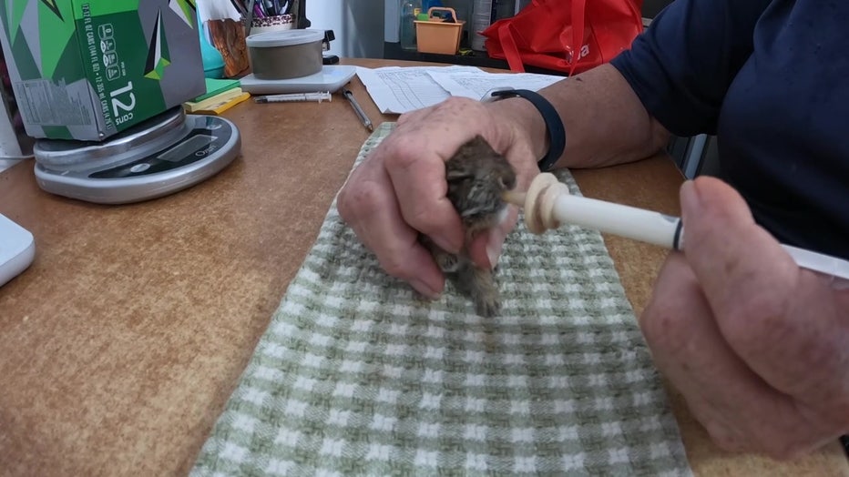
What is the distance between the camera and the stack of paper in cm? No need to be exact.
89
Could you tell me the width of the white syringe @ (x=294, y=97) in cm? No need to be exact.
1
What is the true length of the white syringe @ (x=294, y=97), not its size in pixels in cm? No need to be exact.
9
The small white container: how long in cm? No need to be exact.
9
